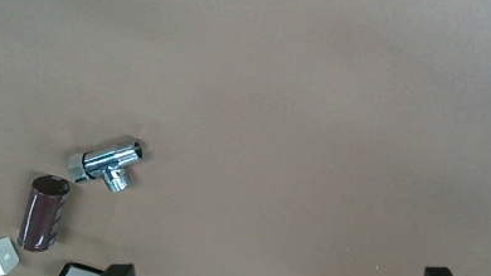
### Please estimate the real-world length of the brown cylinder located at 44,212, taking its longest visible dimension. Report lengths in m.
0.07

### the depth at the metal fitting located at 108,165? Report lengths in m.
0.41

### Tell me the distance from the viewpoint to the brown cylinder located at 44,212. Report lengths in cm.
41

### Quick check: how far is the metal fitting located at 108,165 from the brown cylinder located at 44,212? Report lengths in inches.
3

